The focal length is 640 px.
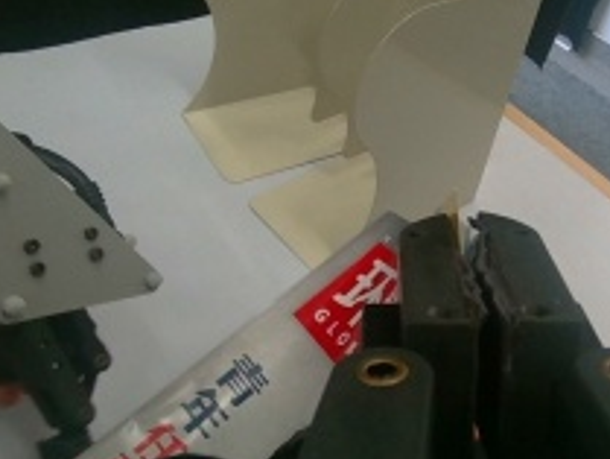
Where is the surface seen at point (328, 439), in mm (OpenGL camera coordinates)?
(2, -20, -62)

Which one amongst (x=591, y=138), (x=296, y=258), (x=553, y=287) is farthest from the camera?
(x=591, y=138)

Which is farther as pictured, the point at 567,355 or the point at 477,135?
the point at 477,135

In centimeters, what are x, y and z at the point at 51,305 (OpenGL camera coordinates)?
(-7.8, -2.4, -21.3)

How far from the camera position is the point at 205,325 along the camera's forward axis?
363 mm

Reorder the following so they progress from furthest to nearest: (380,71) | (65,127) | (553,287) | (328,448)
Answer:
(65,127) > (380,71) > (553,287) > (328,448)

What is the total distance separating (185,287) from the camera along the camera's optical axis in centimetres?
38.2

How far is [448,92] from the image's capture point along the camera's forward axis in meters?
0.333

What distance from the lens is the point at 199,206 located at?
16.89 inches

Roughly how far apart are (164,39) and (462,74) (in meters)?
0.325

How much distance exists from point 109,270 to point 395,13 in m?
0.235

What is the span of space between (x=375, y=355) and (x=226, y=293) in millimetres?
309

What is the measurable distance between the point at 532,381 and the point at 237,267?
32.5 centimetres

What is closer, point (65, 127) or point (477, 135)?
point (477, 135)

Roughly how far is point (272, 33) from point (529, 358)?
437mm

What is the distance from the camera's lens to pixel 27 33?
1312mm

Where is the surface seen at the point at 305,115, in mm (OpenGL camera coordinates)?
(2, 89, -503)

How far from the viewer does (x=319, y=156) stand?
0.471 meters

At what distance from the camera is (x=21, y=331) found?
25.6 cm

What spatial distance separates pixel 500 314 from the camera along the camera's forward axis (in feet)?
0.267

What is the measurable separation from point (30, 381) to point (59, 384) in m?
0.011

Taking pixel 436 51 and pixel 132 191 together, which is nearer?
pixel 436 51

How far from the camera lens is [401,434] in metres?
0.062
